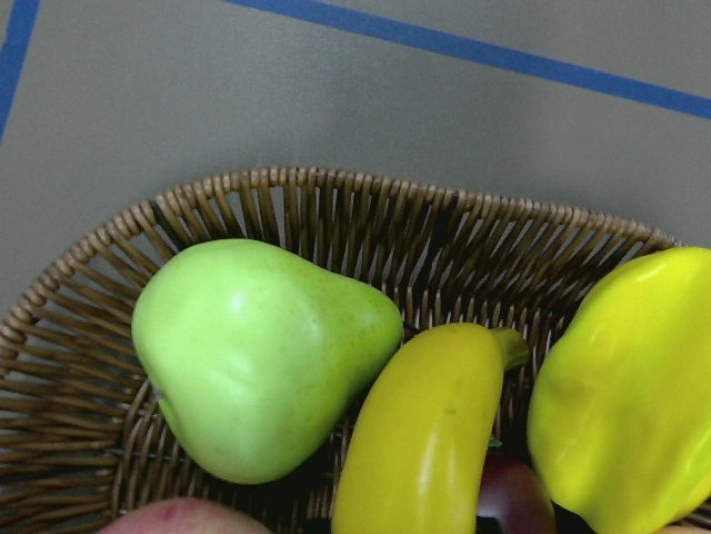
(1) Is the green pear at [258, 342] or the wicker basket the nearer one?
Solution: the green pear
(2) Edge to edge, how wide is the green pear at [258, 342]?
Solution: 0.073 m
